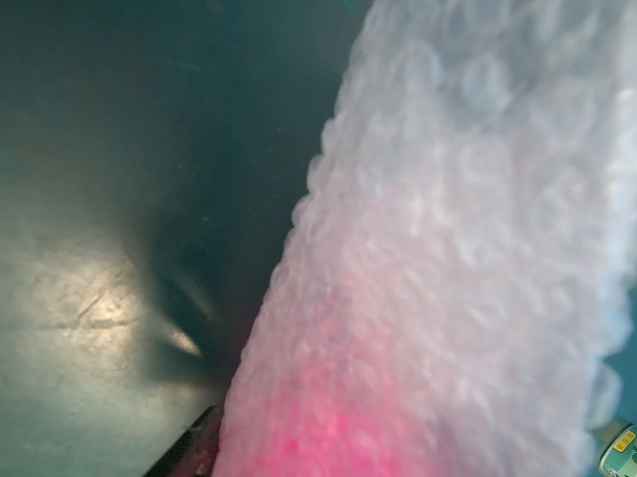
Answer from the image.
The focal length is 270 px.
Is the surface at x=128, y=252 less than 10 cm away from where the picture was taken? Answer yes or no.
=> Yes
Is the surface at x=63, y=273 less than 3.7 cm away from where the picture was taken? Answer yes or no.
=> No
Is the surface at x=143, y=377 less than 4 cm away from where the picture was taken? Answer yes or no.
=> No
Is the surface at x=45, y=258 less than 4 cm away from where the picture was taken? Answer yes or no.
=> No
Is the surface at x=8, y=235 less than 16 cm away from where the picture was taken? Answer yes or no.
=> Yes
Is the surface at x=288, y=139 less than 4.7 cm away from where the picture was taken? Answer yes or no.
=> No
Guess how far the surface at x=126, y=284 is from the lens. Use cm.
=> ~8.2 cm
